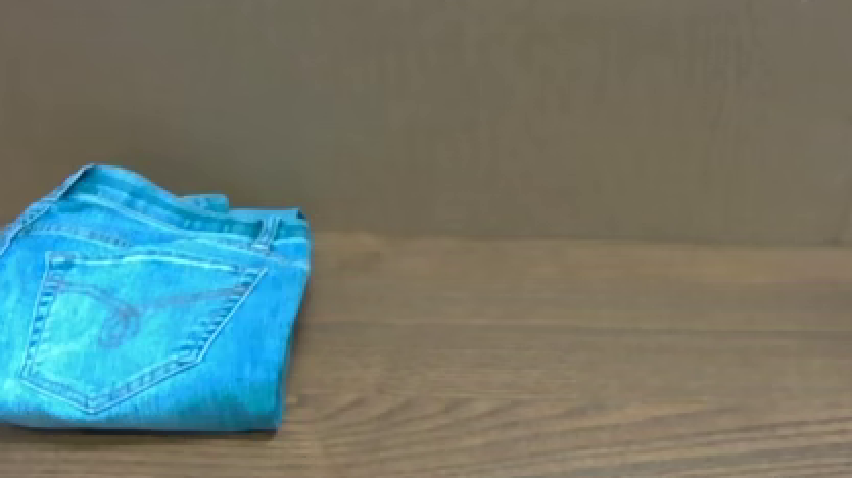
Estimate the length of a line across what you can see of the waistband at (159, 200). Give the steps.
Physical size ≈ 19.6 cm
Endpoints: (68, 178), (308, 236)
Size in pixels = sqrt((308 - 68)^2 + (236 - 178)^2) = 247 px
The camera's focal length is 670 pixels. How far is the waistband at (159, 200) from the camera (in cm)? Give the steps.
Depth = focal length * physical size / size in pixels = 670 * 19.6 / 247 = 53.2 cm
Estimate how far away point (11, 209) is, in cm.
61.3
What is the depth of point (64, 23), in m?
0.524
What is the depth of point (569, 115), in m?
0.565
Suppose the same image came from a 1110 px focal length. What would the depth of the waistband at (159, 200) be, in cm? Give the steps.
Depth = focal length * physical size / size in pixels = 1110 * 19.6 / 247 = 88.1 cm
